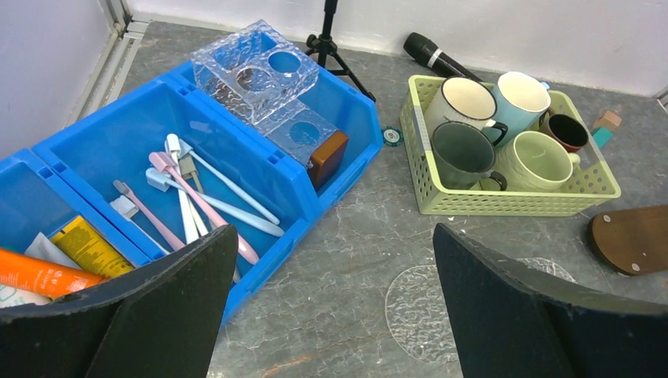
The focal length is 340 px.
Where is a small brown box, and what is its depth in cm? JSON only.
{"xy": [328, 155], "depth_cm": 41.9}
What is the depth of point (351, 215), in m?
0.474
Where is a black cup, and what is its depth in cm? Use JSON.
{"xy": [462, 147], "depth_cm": 49.3}
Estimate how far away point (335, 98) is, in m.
0.456
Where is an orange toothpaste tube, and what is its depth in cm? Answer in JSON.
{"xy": [38, 276], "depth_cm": 30.1}
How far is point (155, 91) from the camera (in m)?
0.382
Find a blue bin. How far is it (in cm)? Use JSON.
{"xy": [42, 205], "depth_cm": 34.6}
